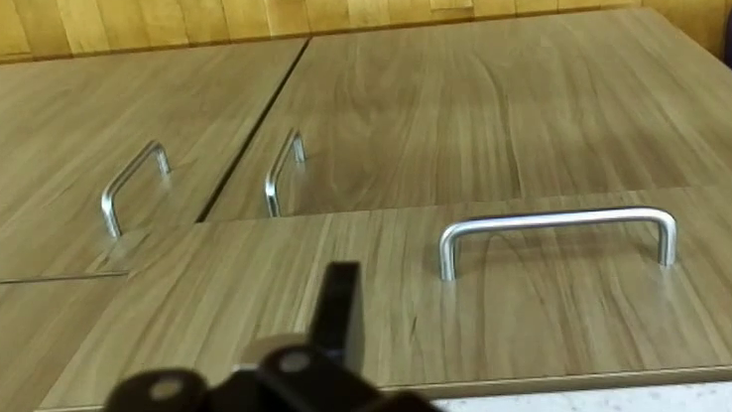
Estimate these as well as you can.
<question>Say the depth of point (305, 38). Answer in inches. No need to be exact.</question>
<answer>40 inches.</answer>
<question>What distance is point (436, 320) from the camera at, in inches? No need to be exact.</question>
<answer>13 inches.</answer>
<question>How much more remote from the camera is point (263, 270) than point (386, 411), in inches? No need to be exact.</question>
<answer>11 inches.</answer>
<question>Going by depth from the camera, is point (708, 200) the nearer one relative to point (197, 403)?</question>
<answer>No.</answer>
